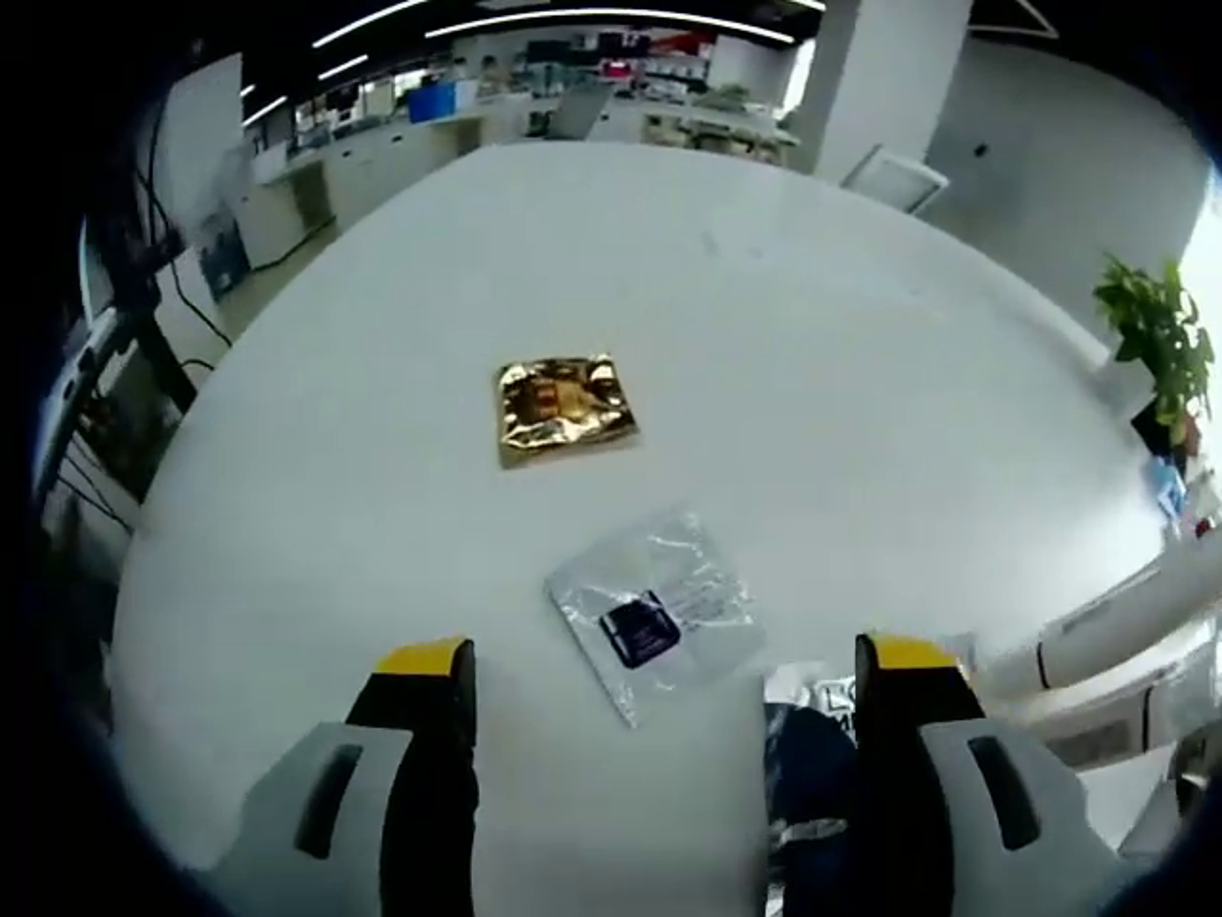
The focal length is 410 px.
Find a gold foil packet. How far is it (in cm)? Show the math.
Position in the image: (564, 405)
Edge pixels: (498, 412), (623, 394)
Span in pixels = sqrt((623 - 498)^2 + (412 - 394)^2) = 126 px
True span: about 6.2 cm
Distance = focal length * true span / span in pixels = 410 * 6.2 / 126 = 20.2 cm
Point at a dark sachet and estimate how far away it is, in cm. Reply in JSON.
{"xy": [812, 765], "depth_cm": 10.6}
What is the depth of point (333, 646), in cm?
11.1
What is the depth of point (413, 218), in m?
0.34
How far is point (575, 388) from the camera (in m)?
0.20
